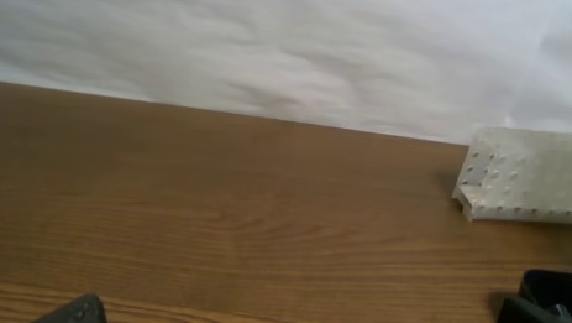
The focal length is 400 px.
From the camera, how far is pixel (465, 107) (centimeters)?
Close to 60.5 centimeters.

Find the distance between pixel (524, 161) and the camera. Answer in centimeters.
Somewhere near 42.7 centimeters.

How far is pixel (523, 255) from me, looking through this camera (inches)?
The camera is 16.0 inches from pixel (523, 255).

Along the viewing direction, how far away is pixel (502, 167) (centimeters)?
Roughly 43.2 centimeters from the viewpoint.

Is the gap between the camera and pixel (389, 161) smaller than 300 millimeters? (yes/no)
no

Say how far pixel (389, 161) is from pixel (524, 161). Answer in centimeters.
Close to 17.6 centimeters.

